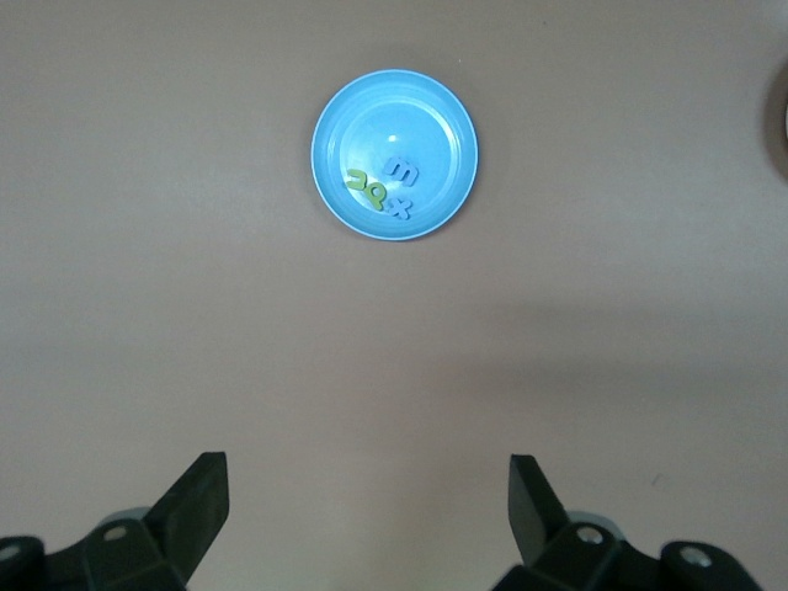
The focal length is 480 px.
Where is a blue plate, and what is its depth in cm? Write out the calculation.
Pixel: (394, 153)
Edges: (394, 69), (394, 240)
Size in pixels = 240 - 69 = 171 px
Physical size ≈ 20.0 cm
Distance = focal length * physical size / size in pixels = 480 * 20.0 / 171 = 56.1 cm
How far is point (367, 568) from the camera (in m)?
0.66
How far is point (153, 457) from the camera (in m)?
0.64
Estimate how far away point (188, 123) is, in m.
0.59
